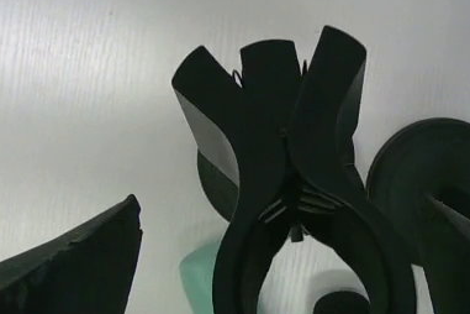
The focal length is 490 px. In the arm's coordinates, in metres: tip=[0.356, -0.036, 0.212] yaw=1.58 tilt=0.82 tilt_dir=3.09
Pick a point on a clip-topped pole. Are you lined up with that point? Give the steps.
Clip-topped pole: at (295, 219)
Where the gripper would land if lowered straight down: (278, 210)
Offset right in the image ≈ 0.004 m
Offset up in the image ≈ 0.000 m
Image right, in the arm's axes = (cos(yaw), sin(yaw)) = (cos(1.58), sin(1.58)) = (-0.009, 1.000)
Image up, in the arm's axes = (-sin(yaw), cos(yaw)) = (-1.000, -0.009)
Move = offset right × image right + offset up × image up = 0.004 × (-0.009, 1.000) + 0.000 × (-1.000, -0.009) = (0.000, 0.004) m
Target = tip + move = (0.356, -0.036) + (0.000, 0.004) = (0.356, -0.032) m
Length of the move = √(0.000² + 0.004²) = 0.004 m
Lined up (within 0.02 m)? 0.004 < 0.02, so yes
